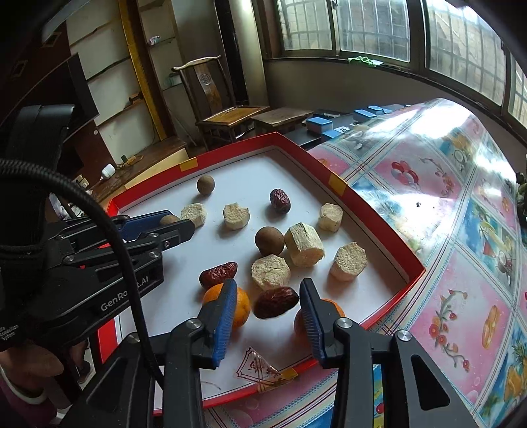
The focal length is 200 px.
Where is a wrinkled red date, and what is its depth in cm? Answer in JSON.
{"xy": [211, 277], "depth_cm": 14.9}
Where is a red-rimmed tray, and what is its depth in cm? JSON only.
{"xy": [246, 170], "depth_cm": 25.8}
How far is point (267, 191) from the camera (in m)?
0.23
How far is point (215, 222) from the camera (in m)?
0.20
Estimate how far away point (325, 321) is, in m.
0.07
